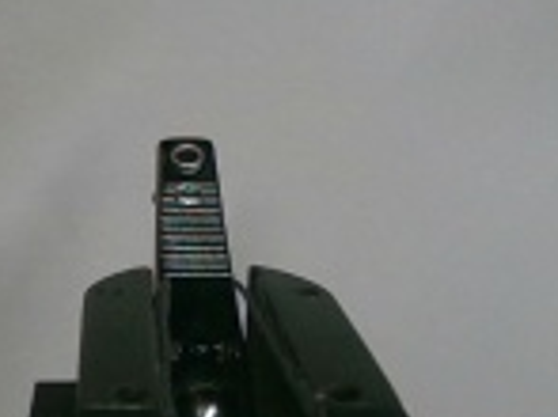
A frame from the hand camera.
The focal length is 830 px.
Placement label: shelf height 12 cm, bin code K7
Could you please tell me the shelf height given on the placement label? 12 cm
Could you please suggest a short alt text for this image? Ridged black item between gripper jaws
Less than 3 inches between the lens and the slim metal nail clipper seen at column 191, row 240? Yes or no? no
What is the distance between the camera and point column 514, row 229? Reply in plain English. 8.0 inches, roughly.
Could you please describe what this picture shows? A slim, shiny black object with ridges and a round hole near its tip sits between two dark gripper jaws against a plain pale grey background.
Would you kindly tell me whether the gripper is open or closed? Partly open, around an object
